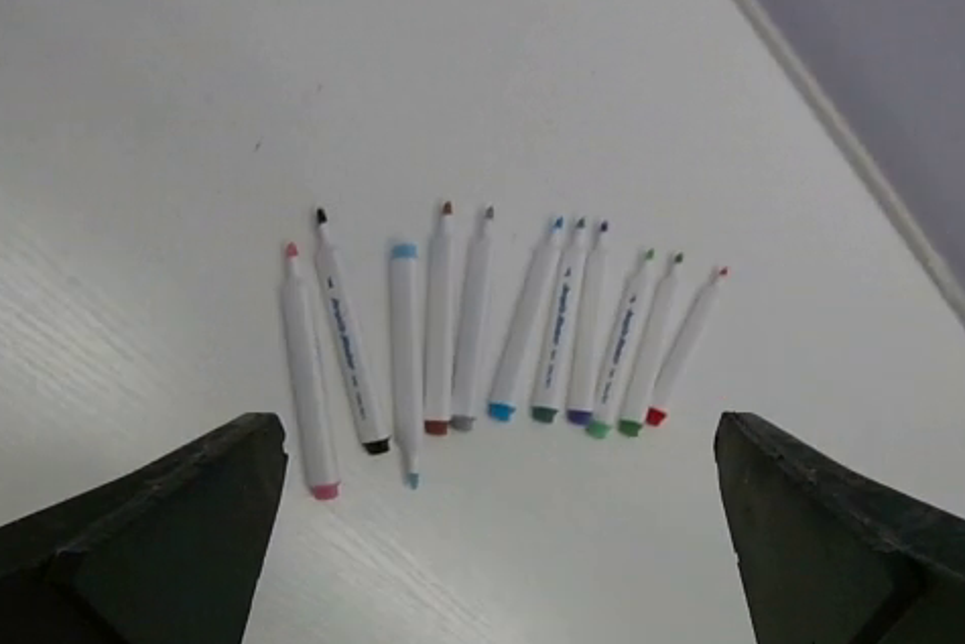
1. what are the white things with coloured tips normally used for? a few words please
drawing, colouring or writing
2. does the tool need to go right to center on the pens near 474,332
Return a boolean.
false
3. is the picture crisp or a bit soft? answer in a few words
a bit soft and blurry
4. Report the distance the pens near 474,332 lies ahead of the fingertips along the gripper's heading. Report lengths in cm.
16.4 centimeters
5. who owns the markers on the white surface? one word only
unknown
